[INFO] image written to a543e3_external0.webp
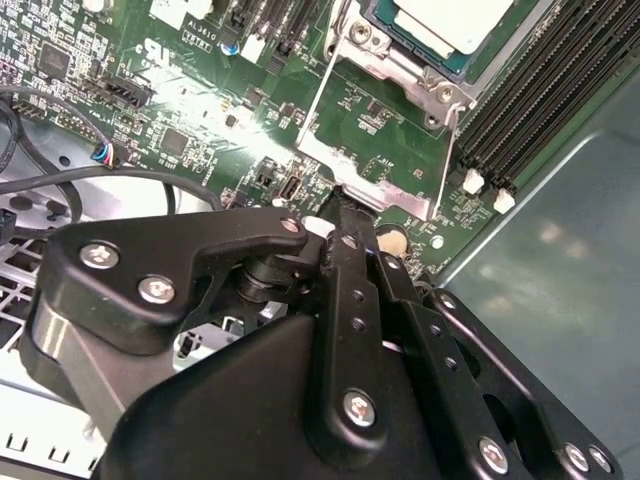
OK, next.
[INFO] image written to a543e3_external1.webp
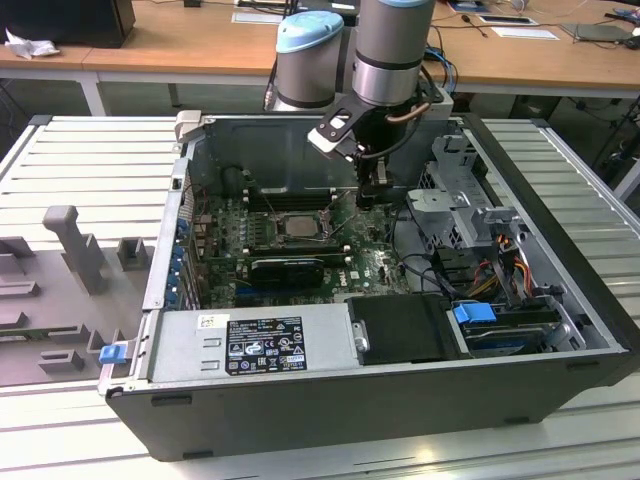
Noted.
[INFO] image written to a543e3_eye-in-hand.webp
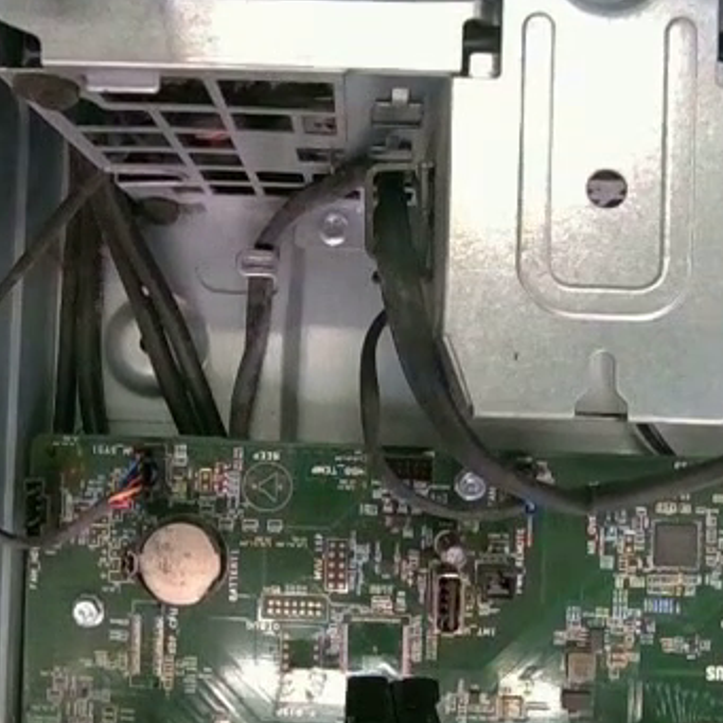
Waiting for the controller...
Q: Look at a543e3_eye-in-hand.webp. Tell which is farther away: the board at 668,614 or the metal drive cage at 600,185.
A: the board
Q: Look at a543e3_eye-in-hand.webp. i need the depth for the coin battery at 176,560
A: 20.4 cm
